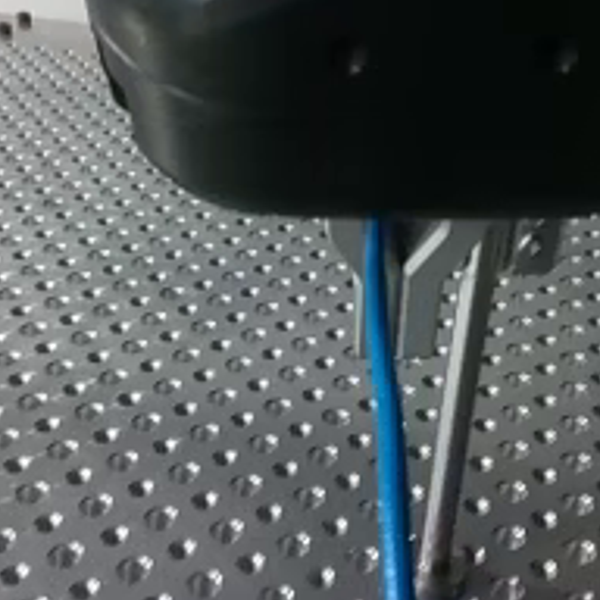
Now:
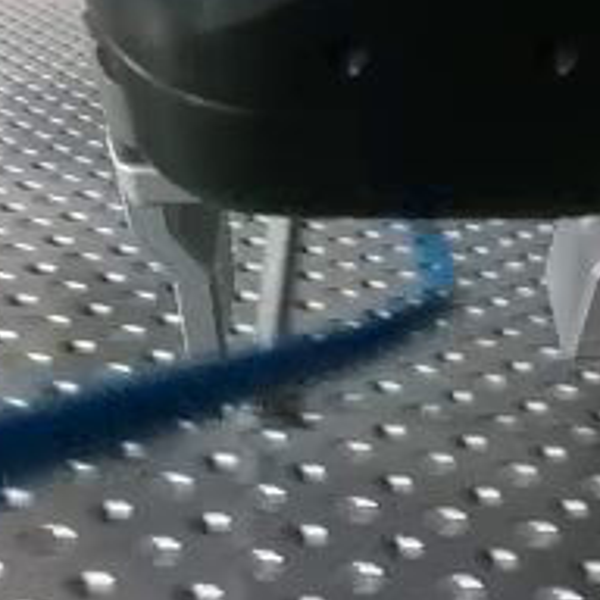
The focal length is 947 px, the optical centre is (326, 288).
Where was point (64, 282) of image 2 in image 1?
[260, 438]
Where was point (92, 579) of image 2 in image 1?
out of view
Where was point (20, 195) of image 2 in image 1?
[227, 329]
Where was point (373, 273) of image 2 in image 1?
[545, 422]
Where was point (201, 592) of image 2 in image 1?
out of view
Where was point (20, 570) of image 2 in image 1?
out of view
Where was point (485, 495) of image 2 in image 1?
out of view
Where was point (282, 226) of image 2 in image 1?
[444, 451]
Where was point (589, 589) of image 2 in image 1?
out of view
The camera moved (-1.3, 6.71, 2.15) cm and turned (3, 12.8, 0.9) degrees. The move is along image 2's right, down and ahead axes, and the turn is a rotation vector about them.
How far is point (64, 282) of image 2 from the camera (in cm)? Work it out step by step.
In image 1: (260, 438)
Lens distortion: small
With the camera's turn undone = (260, 438) rotated by (-3, -12.8, -0.9) degrees = (41, 500)
Shift in y = 500 - 282 = 218 px
Pixels from centre = 500 - 288 = 212 px
Depth = (focal length · move down - pixels from centre · move ahead) / shift = (947 · 6.71 - 212 · 2.15) / 218 = (6354.37 - 455.8) / 218 = 5898.57 / 218 = 27.1 cm
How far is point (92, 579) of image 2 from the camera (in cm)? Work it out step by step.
In image 1: out of view, so can't triangulate
Estimated depth ≈ 17.5 cm
